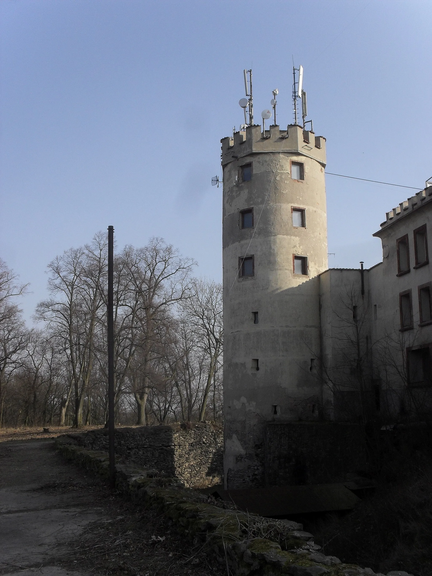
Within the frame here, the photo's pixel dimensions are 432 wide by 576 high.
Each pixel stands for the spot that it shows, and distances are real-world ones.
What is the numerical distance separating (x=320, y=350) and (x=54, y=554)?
2136cm

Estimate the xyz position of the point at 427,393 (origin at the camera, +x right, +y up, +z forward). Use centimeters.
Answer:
(856, -425, 2164)

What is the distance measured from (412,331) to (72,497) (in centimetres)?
1653

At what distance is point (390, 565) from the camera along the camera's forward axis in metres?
13.1

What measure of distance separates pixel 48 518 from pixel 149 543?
305 cm

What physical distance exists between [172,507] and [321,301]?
20543mm

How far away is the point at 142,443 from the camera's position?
31234 millimetres

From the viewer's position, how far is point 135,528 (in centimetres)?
870

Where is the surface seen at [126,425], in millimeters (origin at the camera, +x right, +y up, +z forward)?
(-6459, -9904, 38438)

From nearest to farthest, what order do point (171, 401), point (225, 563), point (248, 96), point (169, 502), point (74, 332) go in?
point (225, 563), point (169, 502), point (248, 96), point (74, 332), point (171, 401)

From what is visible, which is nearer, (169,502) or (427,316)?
(169,502)

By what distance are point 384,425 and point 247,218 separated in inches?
504

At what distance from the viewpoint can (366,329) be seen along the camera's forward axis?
27078 millimetres

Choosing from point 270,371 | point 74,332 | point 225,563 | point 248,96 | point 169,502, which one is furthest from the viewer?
point 74,332

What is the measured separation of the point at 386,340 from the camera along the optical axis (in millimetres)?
25438

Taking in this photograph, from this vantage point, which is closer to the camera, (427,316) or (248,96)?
(427,316)

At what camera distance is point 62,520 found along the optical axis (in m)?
9.66

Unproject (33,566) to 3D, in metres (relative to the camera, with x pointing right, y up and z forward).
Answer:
(-2.38, -3.62, 6.97)

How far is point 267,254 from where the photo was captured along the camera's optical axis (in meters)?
28.2

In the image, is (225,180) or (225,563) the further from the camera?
(225,180)

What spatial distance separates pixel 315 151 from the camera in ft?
99.2

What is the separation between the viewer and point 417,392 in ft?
74.1

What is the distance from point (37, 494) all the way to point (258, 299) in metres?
16.9
